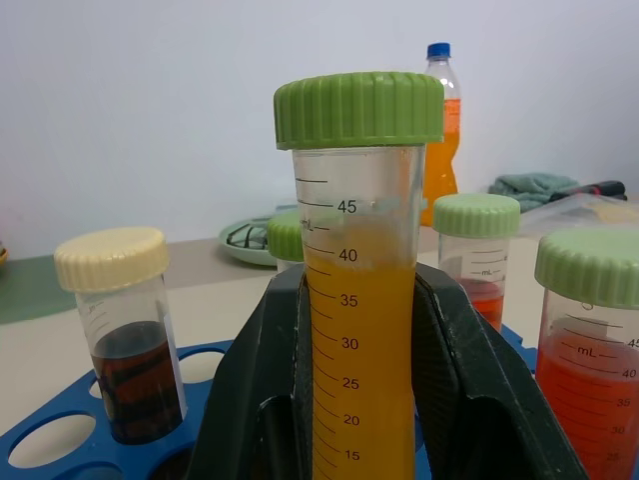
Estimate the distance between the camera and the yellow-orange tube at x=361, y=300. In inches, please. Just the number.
3
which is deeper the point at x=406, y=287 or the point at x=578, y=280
point at x=578, y=280
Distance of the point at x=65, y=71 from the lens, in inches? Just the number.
19
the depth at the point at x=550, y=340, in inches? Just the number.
5
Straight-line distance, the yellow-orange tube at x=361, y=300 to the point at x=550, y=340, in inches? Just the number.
3
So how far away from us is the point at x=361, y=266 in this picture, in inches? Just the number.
3
